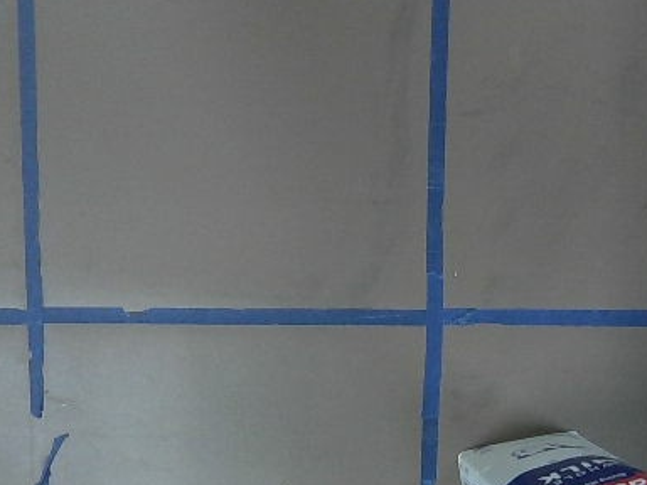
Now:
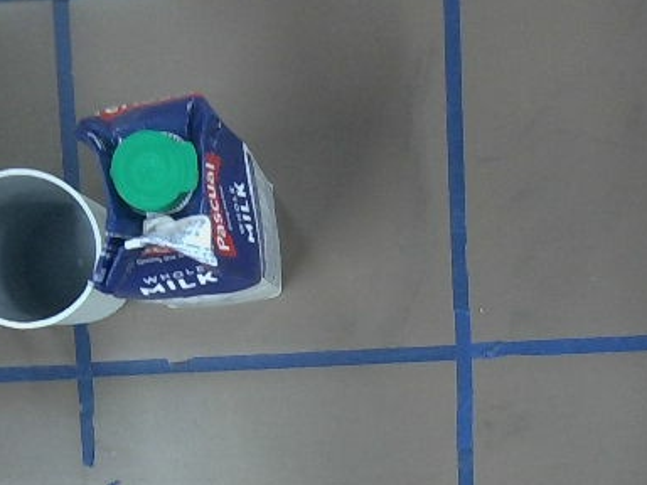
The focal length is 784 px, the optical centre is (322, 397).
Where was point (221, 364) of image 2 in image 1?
[180, 317]
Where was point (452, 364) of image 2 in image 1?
[421, 330]
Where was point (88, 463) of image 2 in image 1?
[36, 414]
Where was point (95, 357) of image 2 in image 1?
[47, 302]
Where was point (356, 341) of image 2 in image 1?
[323, 299]
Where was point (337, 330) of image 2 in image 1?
[304, 288]
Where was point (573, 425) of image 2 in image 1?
[545, 399]
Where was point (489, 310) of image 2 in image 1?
[464, 275]
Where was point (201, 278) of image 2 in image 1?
moved
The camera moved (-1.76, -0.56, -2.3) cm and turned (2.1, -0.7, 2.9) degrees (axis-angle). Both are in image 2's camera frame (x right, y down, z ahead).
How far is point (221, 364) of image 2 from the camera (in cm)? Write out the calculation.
In image 1: (180, 317)
Lens distortion: small
Corrected for the turn = (180, 317) rotated by (-2.1, 0.7, -2.9) degrees = (187, 353)
Parallax in x = 187 - 221 = -34 px
Pixels from centre = 187 - 322 = -135 px
Depth = (focal length * move right - pixels from centre * move ahead) / parallax = (784 * (-1.76) - (-135) * (-2.3)) / (-34) = (-1379.84 - 310.5) / (-34) = -1690.34 / (-34) = 49.7 cm
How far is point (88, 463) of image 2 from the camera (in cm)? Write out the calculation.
In image 1: (36, 414)
Lens distortion: small
Corrected for the turn = (36, 414) rotated by (-2.1, 0.7, -2.9) degrees = (48, 457)
Parallax in x = 48 - 88 = -40 px
Pixels from centre = 48 - 322 = -274 px
Depth = (focal length * move right - pixels from centre * move ahead) / parallax = (784 * (-1.76) - (-274) * (-2.3)) / (-40) = (-1379.84 - 630.2) / (-40) = -2010.04 / (-40) = 50.3 cm
